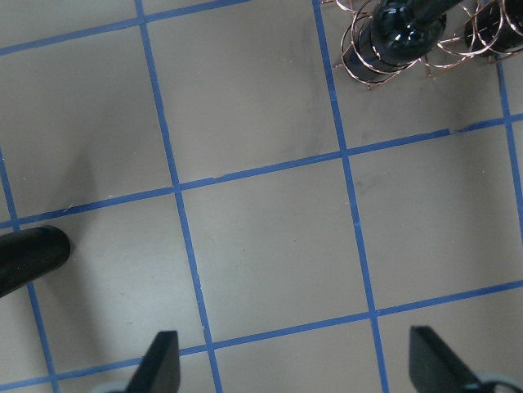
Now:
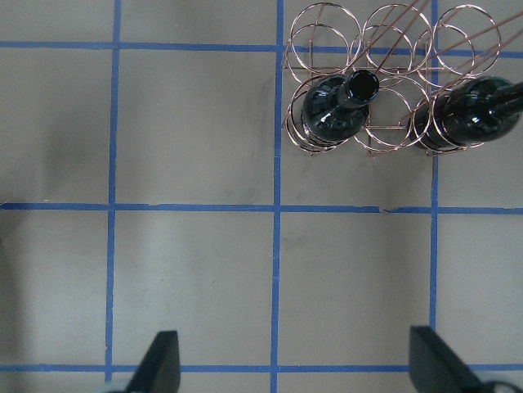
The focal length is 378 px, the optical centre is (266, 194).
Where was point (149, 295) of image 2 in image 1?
[233, 267]
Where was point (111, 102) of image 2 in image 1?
[151, 81]
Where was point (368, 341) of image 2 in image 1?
[462, 267]
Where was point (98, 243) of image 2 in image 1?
[172, 227]
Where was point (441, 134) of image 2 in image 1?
[516, 30]
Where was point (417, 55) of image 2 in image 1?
out of view
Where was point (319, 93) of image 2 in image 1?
[389, 11]
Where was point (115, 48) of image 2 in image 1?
[142, 23]
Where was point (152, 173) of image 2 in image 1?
[209, 145]
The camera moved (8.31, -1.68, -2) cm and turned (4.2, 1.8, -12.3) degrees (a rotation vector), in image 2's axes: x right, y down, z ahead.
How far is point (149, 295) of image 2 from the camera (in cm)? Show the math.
Match in image 1: (233, 267)
Lens distortion: small
With the camera's turn undone = (233, 267) rotated by (-4.2, -1.8, 12.3) degrees = (202, 286)
Shift in x = 202 − 149 = 53 px
Pixels from centre = 202 − 266 = -64 px
Depth = (focal length × move right − pixels from centre × move ahead) ÷ shift = (378 × 8.31 − (-64) × (-2)) ÷ 53 = (3141.18 − 128) ÷ 53 = 3013.18 ÷ 53 = 56.9 cm
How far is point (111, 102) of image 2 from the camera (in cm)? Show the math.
Match in image 1: (151, 81)
Lens distortion: small
With the camera's turn undone = (151, 81) rotated by (-4.2, -1.8, 12.3) degrees = (164, 87)
Shift in x = 164 − 111 = 53 px
Pixels from centre = 164 − 266 = -102 px
Depth = (focal length × move right − pixels from centre × move ahead) ÷ shift = (378 × 8.31 − (-102) × (-2)) ÷ 53 = (3141.18 − 204) ÷ 53 = 2937.18 ÷ 53 = 55.4 cm
